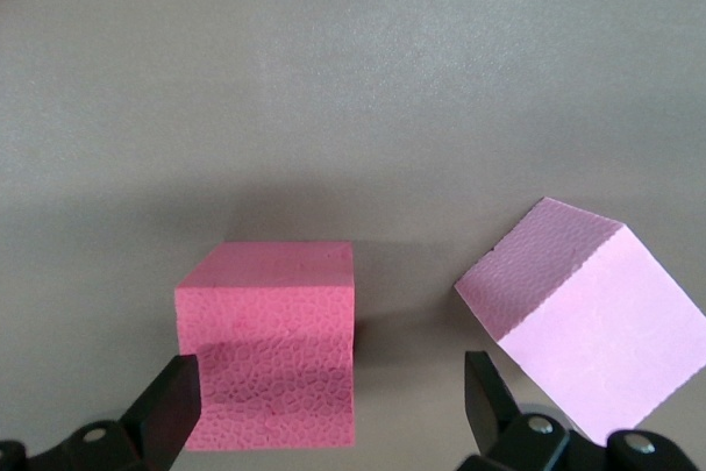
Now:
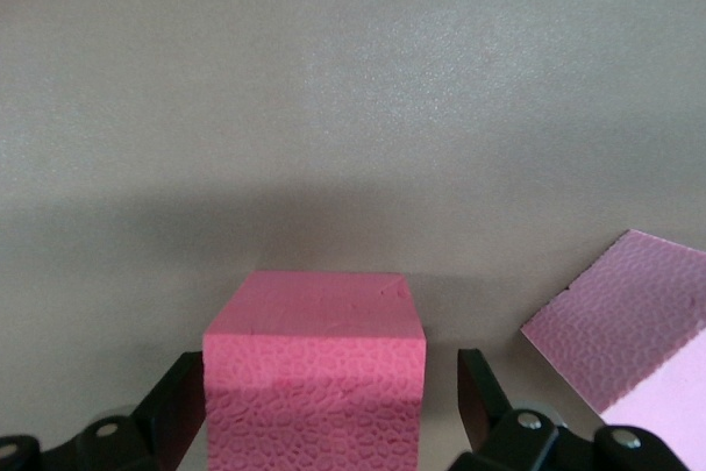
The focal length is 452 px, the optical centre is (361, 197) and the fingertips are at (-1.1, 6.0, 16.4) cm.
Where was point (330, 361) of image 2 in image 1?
[278, 306]
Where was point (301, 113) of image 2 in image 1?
[257, 105]
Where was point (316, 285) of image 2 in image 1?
[274, 251]
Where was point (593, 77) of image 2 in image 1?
[508, 67]
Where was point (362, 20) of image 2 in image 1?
[307, 23]
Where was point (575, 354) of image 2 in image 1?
[488, 300]
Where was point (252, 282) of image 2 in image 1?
[220, 249]
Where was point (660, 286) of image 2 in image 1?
[555, 242]
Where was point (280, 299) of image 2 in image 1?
[241, 262]
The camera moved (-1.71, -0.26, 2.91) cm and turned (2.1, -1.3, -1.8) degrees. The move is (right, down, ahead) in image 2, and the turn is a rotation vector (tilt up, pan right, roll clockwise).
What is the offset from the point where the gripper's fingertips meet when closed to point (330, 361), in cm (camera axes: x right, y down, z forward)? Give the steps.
In image 1: (278, 306)
Lens distortion: small
Corrected for the turn = (278, 306) rotated by (-2.1, 1.3, 1.8) degrees = (284, 321)
Disparity in x = 284 - 330 = -46 px
Pixels from centre = 284 - 361 = -77 px
Depth = (focal length * move right - pixels from centre * move ahead) / disparity = (452 * (-1.71) - (-77) * 2.91) / (-46) = (-772.92 - (-224.07)) / (-46) = -548.85 / (-46) = 11.9 cm
Right of the camera = (x - centre x) * depth / focal length = (330 - 361) * 11.9 / 452 = -0.8 cm
Down from the camera = (y - centre y) * depth / focal length = (361 - 197) * 11.9 / 452 = 4.3 cm
Offset = (right, down, depth) - fingertips = (-0.8, 4.3, 11.9) - (-1.1, 6.0, 16.4) = (0.3, -1.7, -4.5) cm
Is that point where the fingertips would close? no
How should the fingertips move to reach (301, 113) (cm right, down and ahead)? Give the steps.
In image 1: (257, 105)
Lens distortion: small
Corrected for the turn = (257, 105) rotated by (-2.1, 1.3, 1.8) degrees = (271, 120)
Disparity in x = 271 - 301 = -30 px
Pixels from centre = 271 - 361 = -90 px
Depth = (focal length * move right - pixels from centre * move ahead) / disparity = (452 * (-1.71) - (-90) * 2.91) / (-30) = (-772.92 - (-261.9)) / (-30) = -511.02 / (-30) = 17.0 cm
Right of the camera = (x - centre x) * depth / focal length = (301 - 361) * 17.0 / 452 = -2.3 cm
Down from the camera = (y - centre y) * depth / focal length = (113 - 197) * 17.0 / 452 = -3.2 cm
Offset = (right, down, depth) - fingertips = (-2.3, -3.2, 17.0) - (-1.1, 6.0, 16.4) = (-1.2, -9.2, 0.6) cm
Is that point where the fingertips would close? no
